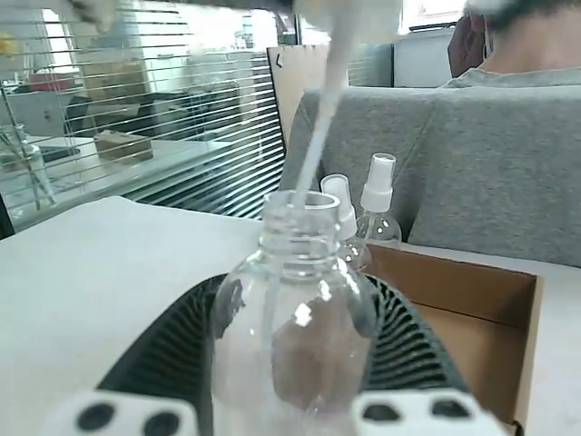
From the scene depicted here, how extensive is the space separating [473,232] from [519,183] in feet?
0.270

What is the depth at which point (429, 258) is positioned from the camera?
415 mm

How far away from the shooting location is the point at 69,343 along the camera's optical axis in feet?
1.338

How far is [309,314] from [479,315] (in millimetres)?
364

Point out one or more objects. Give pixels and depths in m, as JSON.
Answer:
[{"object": "box", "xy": [454, 301], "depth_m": 0.419}]

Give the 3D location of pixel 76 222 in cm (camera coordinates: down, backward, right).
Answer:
(0.6, -70.3, -37.8)

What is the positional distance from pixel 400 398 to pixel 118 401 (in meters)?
0.052

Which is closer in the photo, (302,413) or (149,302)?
(302,413)

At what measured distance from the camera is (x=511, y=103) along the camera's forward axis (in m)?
0.446

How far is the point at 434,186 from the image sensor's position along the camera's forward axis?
525 millimetres

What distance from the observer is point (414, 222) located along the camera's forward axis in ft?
1.829

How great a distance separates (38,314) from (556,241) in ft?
1.946

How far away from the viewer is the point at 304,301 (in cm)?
10.3

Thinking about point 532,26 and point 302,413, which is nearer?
point 302,413

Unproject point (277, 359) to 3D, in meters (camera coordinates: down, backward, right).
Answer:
(0.036, -0.104, -0.005)

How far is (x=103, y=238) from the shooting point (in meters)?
0.634

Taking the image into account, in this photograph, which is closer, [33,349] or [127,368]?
[127,368]

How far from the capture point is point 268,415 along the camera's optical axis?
0.349ft
